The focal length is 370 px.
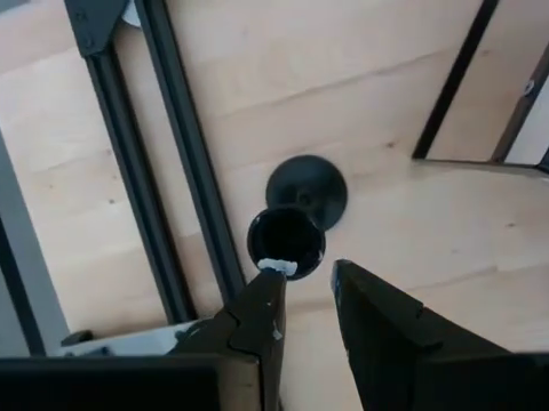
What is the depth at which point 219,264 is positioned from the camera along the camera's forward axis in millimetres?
322

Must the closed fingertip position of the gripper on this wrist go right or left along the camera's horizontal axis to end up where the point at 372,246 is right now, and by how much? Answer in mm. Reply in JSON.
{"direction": "right", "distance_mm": 73}

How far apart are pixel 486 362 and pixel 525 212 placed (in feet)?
1.005

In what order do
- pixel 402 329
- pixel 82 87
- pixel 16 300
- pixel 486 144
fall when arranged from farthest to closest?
1. pixel 16 300
2. pixel 82 87
3. pixel 486 144
4. pixel 402 329

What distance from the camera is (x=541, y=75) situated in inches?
5.86

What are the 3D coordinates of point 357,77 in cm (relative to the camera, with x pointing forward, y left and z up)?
(29.3, -6.5, 10.1)

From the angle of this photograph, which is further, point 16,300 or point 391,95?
point 16,300

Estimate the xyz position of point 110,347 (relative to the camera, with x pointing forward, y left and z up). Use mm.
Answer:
(338, 152, -132)

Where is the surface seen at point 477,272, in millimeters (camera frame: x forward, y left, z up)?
(306, -168, -56)

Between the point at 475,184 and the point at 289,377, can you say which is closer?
the point at 475,184

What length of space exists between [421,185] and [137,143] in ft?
0.798

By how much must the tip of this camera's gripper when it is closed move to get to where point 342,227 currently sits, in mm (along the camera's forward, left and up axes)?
(205, -48, 1)

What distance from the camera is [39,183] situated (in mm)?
349

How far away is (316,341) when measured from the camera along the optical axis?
0.336 metres

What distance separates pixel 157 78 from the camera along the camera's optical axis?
1.000 feet

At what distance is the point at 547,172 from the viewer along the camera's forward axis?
12.7 centimetres

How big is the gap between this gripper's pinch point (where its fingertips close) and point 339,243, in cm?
21.3

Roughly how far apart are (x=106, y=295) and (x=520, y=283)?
1.218ft

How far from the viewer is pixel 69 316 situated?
36.7 cm

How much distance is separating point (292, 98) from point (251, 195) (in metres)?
0.088

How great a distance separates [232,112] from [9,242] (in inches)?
58.67

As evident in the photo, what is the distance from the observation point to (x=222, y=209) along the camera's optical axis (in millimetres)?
323

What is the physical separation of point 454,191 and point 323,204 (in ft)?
0.346

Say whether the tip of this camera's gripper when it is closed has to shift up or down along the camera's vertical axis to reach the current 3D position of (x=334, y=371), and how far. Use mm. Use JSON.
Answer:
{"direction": "down", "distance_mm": 133}

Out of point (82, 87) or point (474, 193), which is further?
point (82, 87)

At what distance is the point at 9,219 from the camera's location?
1390 millimetres

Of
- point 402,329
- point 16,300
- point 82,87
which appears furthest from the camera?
point 16,300
